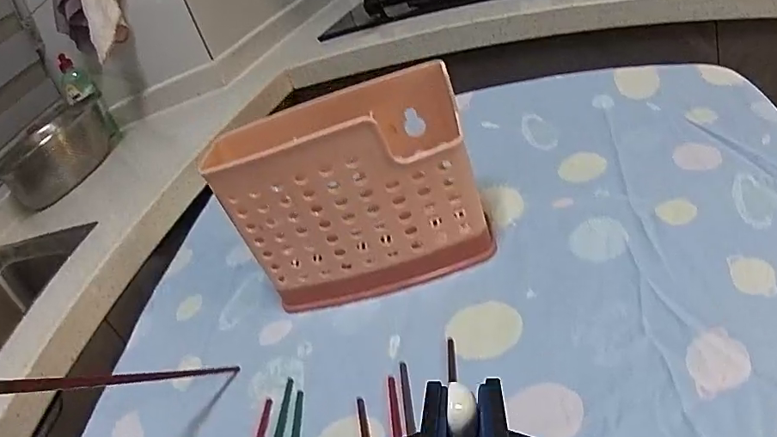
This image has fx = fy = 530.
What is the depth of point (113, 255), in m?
0.49
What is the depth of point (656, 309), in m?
0.33
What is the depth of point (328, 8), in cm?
111.1
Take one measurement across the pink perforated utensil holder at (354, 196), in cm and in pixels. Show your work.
True size ≈ 15.9 cm
Edges: (316, 99), (380, 294)
Size in pixels = √((380 − 316)² + (294 − 99)²) = 205 px
